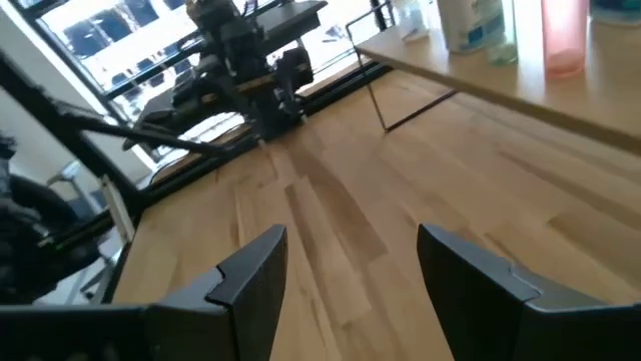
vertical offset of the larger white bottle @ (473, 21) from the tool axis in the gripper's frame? 8.8 cm up.
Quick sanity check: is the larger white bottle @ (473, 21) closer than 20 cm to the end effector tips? No.
